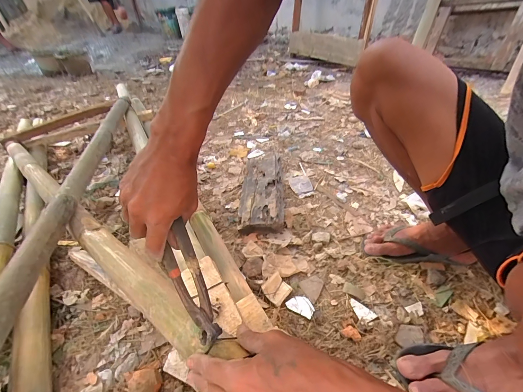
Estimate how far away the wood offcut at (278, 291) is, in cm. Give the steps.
Endpoints: (267, 278), (285, 299)
Real size ≈ 6.2 cm
Apparent size = √((285 - 267)² + (299 - 278)²) = 28 px
Focal length ≈ 250 px
Distance from the camera = focal length × real size / apparent size = 250 × 6.2 / 28 = 55.4 cm
